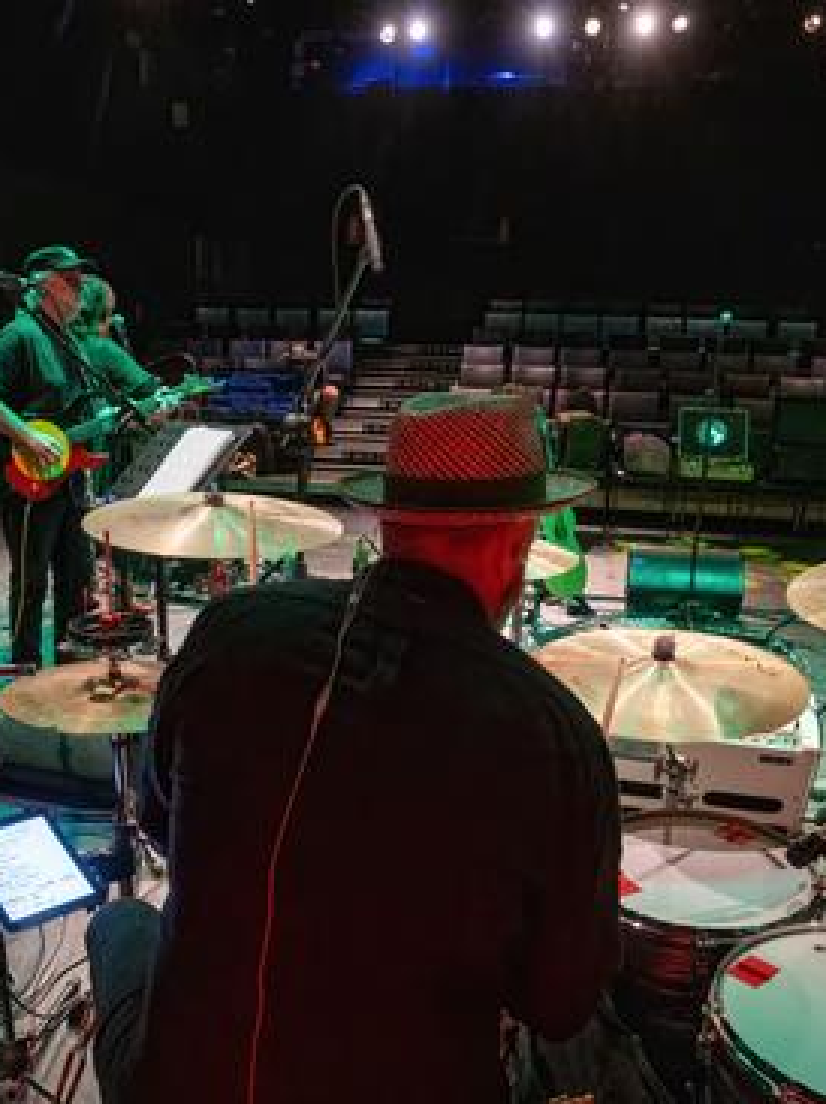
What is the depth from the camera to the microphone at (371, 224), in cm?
251.2
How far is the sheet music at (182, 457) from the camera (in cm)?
378.7
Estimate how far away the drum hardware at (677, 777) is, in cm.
265.8
